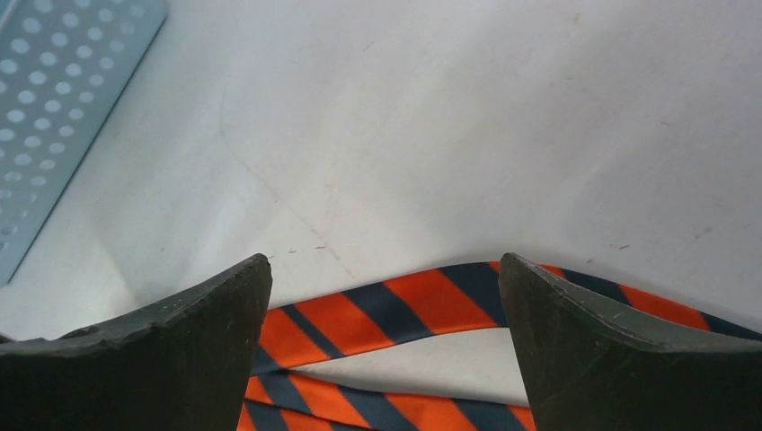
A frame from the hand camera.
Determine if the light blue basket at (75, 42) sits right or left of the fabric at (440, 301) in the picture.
Left
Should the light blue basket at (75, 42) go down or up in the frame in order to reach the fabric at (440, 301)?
Down
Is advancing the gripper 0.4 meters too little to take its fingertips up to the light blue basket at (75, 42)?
No
